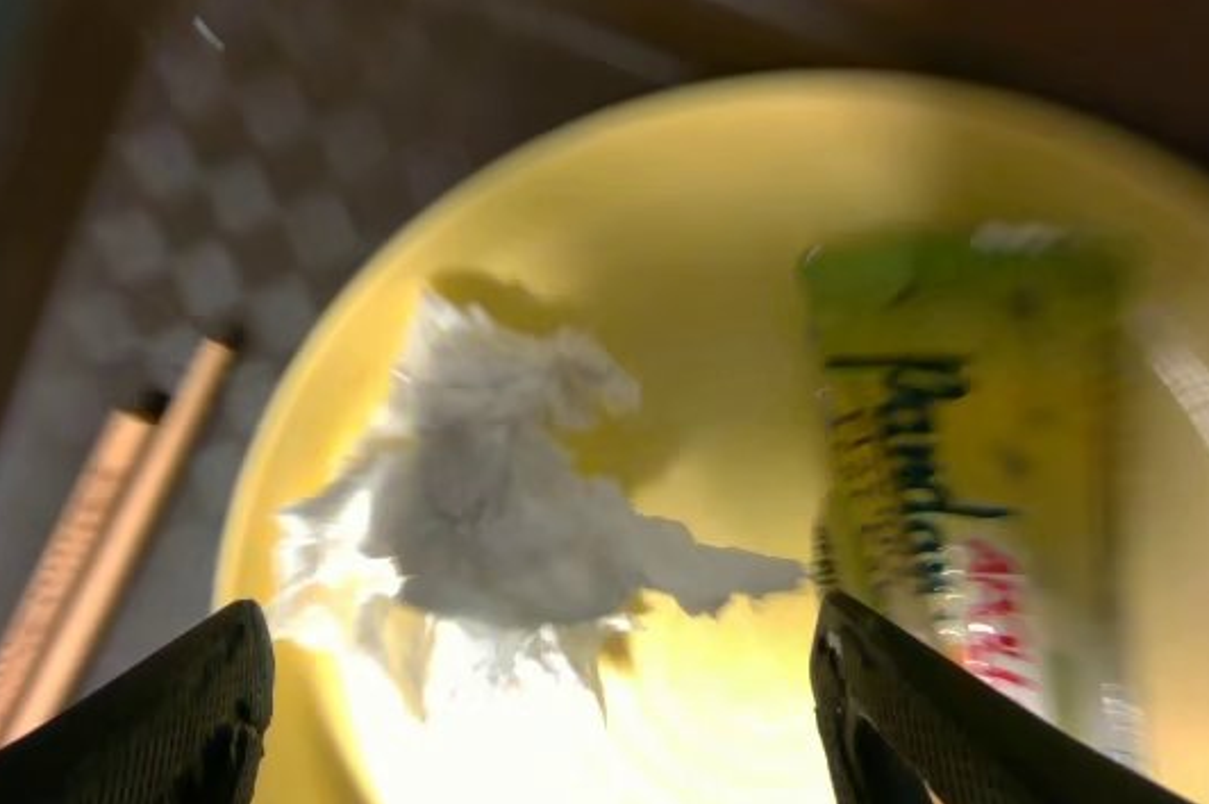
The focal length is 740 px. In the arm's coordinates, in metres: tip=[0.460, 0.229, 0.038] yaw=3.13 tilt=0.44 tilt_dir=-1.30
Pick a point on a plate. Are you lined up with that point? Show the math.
Plate: pixel (628, 235)
Spot straight below the gripper: (549, 601)
Error right in the picture ≈ 0.012 m
Error up in the picture ≈ 0.061 m
Picture right, in the arm's axes = (cos(yaw), sin(yaw)) = (cos(3.13), sin(3.13)) = (-1.000, 0.012)
Picture up, in the arm's axes = (-sin(yaw), cos(yaw)) = (-0.012, -1.000)
Move = error right × picture right + error up × picture up = 0.012 × (-1.000, 0.012) + 0.061 × (-0.012, -1.000) = (-0.013, -0.061) m
Target = tip + move = (0.460, 0.229) + (-0.013, -0.061) = (0.447, 0.168) m
Length of the move = √((-0.013)² + (-0.061)²) = 0.062 m
Lined up (within 0.02 m)? 0.062 ≥ 0.02, so no
